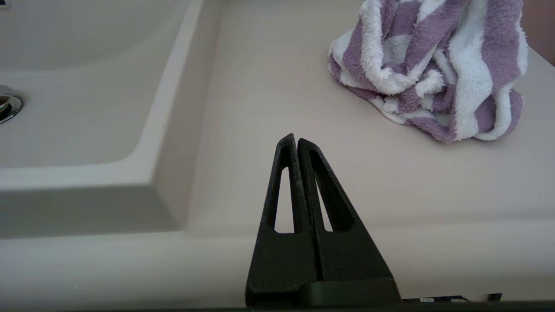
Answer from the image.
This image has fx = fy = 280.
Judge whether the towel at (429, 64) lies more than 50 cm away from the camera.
No.
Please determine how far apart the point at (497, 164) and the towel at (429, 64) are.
About 9.4 cm.
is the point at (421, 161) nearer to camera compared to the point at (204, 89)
Yes.
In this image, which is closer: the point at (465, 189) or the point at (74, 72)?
The point at (465, 189), by the look of it.
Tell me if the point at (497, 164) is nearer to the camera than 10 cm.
No.
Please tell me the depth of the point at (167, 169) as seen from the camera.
It's roughly 17.2 cm from the lens.
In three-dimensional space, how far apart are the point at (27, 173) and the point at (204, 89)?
About 15.7 cm.
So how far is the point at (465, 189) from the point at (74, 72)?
About 46.4 cm apart.
